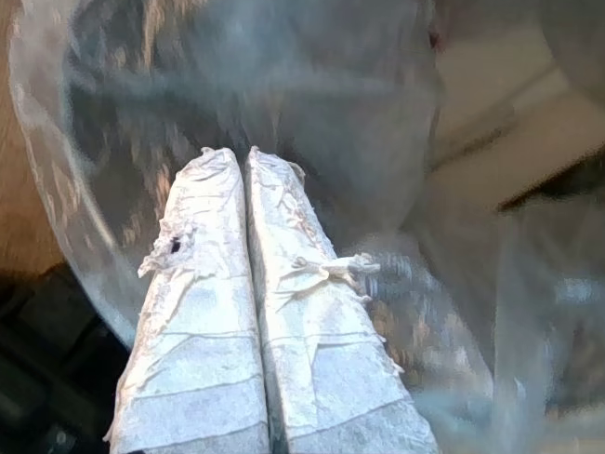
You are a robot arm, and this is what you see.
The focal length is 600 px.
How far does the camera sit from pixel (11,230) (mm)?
589 millimetres
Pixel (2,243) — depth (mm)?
595 millimetres
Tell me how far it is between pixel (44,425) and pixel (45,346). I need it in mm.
74 millimetres
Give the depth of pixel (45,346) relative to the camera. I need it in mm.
431 millimetres
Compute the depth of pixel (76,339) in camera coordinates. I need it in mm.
448 millimetres
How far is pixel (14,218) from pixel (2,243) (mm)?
34 millimetres
